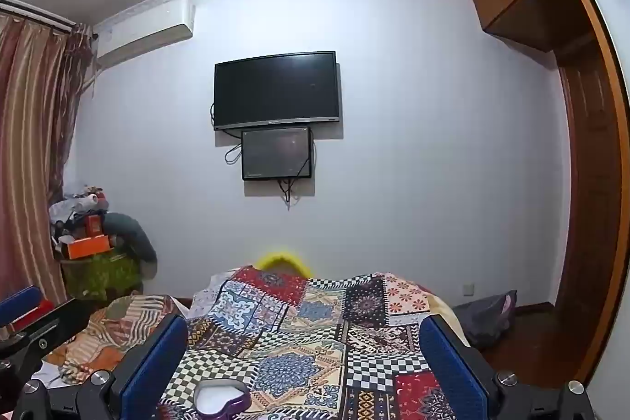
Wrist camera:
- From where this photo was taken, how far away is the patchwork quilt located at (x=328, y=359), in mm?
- around 513 millimeters
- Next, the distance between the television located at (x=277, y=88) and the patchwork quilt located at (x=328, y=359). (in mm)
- around 1440 millimeters
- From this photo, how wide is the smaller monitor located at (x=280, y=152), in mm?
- around 392 millimeters
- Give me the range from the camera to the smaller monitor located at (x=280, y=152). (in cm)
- around 150.6 centimeters
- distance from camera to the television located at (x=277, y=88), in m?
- around 1.440 meters
